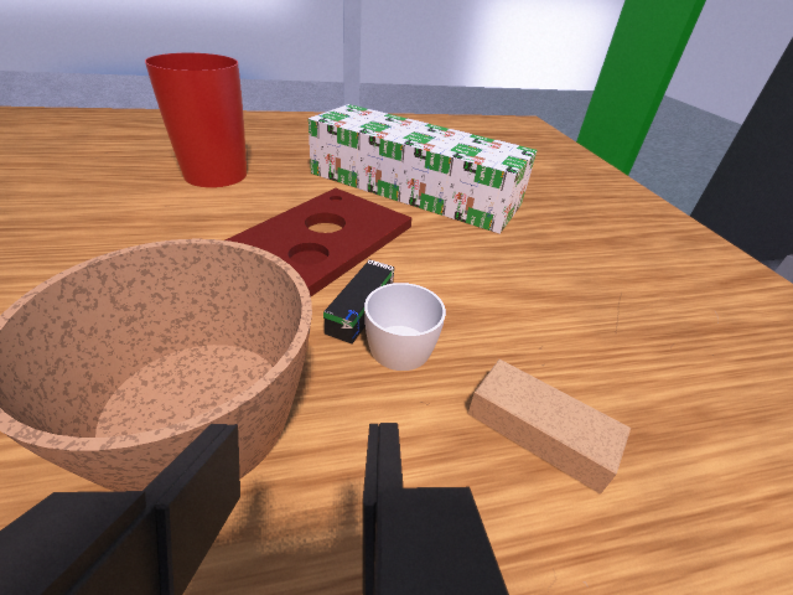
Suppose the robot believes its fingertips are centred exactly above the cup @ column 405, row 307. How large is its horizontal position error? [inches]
5.6
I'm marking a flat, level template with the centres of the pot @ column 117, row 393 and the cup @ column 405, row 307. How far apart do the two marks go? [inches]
4.9
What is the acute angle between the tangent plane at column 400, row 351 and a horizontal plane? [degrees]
84
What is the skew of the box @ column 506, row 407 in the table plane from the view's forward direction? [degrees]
58
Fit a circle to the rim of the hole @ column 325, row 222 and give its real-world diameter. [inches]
1.4
